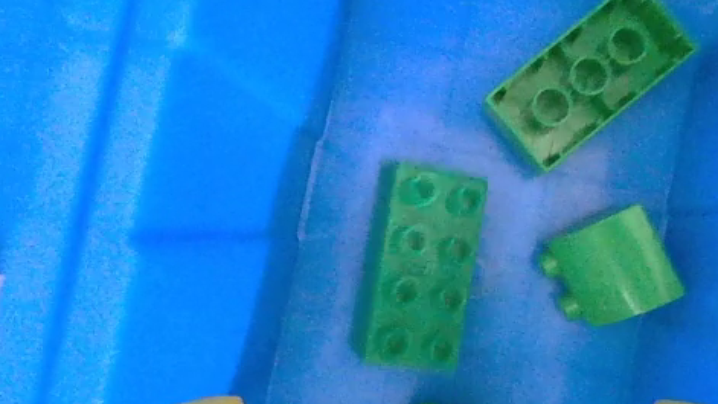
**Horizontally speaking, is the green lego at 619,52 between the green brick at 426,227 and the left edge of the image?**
no

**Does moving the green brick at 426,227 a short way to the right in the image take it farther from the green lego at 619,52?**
no

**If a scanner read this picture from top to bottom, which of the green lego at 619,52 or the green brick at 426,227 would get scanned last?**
the green brick

